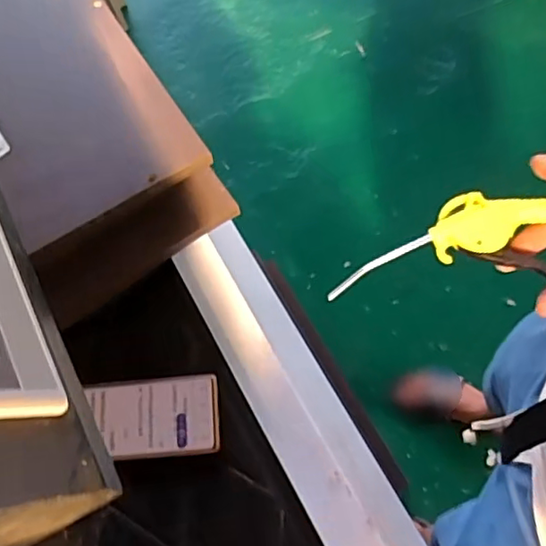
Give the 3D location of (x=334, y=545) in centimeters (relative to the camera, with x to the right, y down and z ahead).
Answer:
(5.7, 25.8, 55.9)

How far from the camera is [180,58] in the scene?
72.24 inches

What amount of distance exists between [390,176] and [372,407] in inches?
25.38

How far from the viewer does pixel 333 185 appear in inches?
65.77

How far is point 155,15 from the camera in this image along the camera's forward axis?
1.907 meters

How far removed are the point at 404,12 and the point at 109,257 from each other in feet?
5.363

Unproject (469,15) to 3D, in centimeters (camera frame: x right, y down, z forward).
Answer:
(60.7, -80.0, 189.3)

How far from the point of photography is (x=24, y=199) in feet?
1.863

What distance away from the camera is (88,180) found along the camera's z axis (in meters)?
0.587

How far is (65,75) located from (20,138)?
0.389 feet

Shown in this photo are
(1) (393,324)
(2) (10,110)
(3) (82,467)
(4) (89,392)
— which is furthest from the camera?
(1) (393,324)

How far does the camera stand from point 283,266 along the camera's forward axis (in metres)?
1.516

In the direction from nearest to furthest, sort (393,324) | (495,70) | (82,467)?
(82,467)
(393,324)
(495,70)

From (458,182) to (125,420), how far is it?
132.2 centimetres

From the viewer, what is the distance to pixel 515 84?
5.866 ft

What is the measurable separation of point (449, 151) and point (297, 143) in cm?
42.8

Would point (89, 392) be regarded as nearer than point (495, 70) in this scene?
Yes

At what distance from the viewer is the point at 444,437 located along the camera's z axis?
55.56 inches

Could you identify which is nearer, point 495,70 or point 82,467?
point 82,467

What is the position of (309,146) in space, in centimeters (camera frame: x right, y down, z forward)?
(10.2, -36.6, 172.4)

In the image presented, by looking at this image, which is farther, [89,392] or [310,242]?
[310,242]

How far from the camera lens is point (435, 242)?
490mm

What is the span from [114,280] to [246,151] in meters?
1.169
